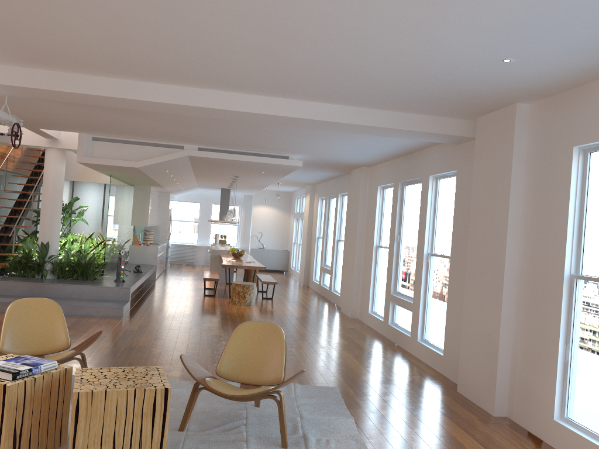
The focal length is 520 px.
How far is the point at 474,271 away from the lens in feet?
16.8

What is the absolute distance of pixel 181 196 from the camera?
1770 centimetres

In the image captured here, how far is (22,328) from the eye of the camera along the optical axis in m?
4.46

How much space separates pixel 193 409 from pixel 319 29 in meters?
3.04

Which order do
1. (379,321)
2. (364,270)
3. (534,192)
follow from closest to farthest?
1. (534,192)
2. (379,321)
3. (364,270)

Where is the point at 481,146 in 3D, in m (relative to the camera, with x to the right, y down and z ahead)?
(1.82, -0.78, 5.17)

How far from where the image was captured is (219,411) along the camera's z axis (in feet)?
13.7

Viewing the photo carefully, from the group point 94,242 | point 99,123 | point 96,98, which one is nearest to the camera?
point 96,98

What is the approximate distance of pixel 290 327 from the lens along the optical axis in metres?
8.00

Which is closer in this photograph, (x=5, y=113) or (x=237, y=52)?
(x=237, y=52)

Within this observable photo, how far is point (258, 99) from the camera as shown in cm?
506

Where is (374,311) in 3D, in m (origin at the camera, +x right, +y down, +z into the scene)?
(1.24, 1.45, 8.64)

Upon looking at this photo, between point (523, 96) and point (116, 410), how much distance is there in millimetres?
3925

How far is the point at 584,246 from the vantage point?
3995mm

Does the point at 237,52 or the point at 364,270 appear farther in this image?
the point at 364,270

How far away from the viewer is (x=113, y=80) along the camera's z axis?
15.8 ft

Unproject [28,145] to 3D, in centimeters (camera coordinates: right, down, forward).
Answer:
(-453, -133, 867)

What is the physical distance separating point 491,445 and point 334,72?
313 cm

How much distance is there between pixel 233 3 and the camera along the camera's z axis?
2977 millimetres

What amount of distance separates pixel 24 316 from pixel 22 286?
4054mm

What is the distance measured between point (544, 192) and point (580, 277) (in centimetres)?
79

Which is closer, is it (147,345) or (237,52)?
(237,52)

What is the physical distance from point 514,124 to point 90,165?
20.6ft
